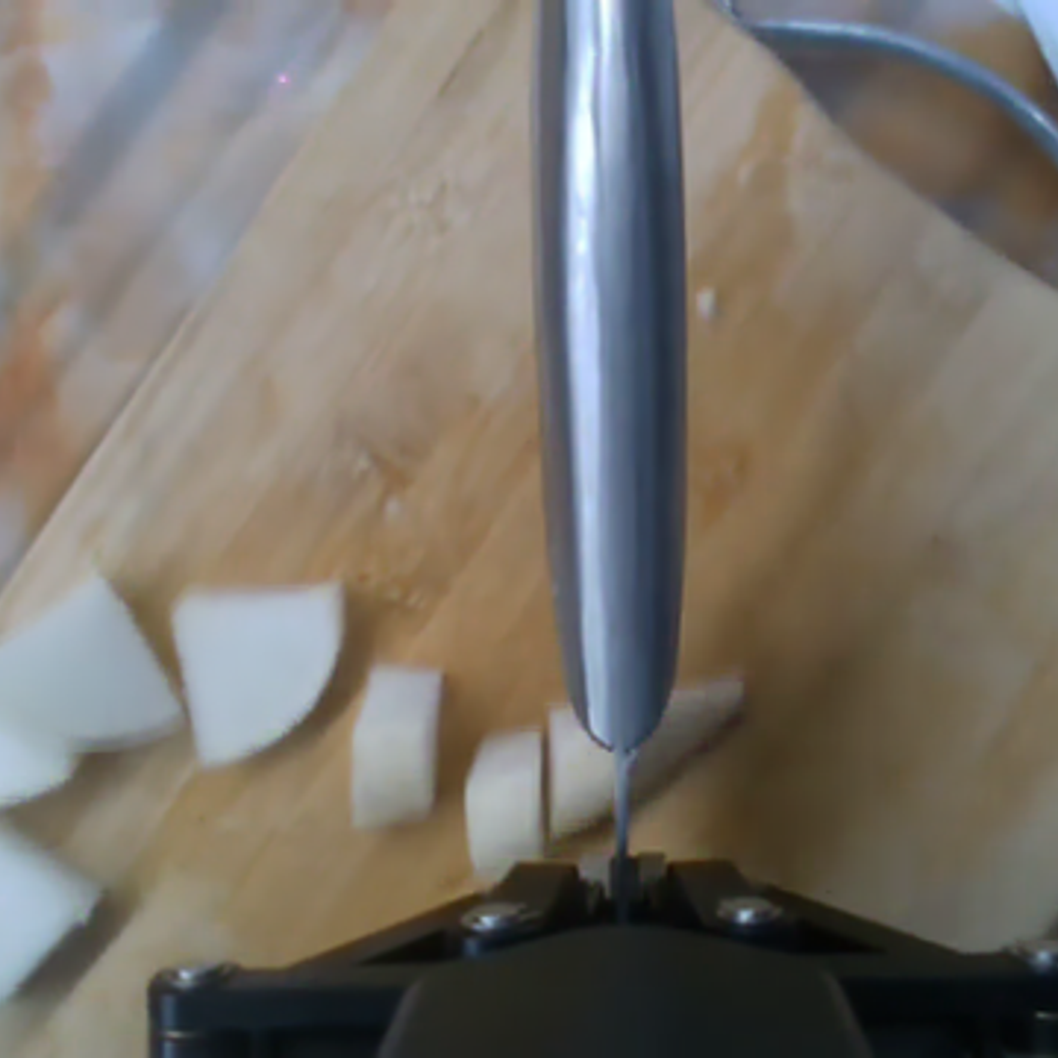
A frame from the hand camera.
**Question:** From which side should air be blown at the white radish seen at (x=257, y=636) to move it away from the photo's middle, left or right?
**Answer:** Right.

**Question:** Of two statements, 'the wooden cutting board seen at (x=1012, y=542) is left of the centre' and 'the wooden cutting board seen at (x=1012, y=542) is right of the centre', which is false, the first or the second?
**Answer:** The first.

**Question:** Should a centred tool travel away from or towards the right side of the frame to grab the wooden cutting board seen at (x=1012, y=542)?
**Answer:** Towards.

